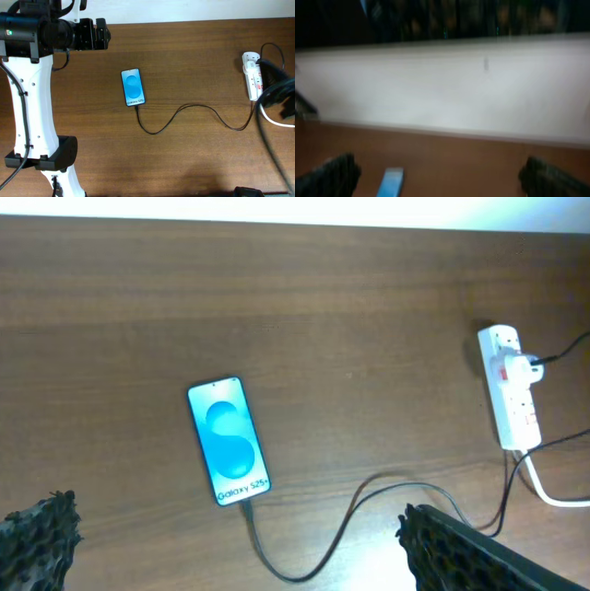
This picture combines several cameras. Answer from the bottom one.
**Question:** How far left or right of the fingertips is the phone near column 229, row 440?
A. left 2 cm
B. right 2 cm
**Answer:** A

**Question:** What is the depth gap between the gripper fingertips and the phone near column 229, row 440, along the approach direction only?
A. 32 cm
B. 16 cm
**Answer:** A

